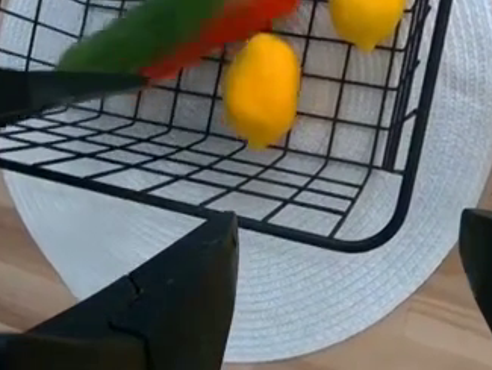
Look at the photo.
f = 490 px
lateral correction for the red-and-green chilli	left
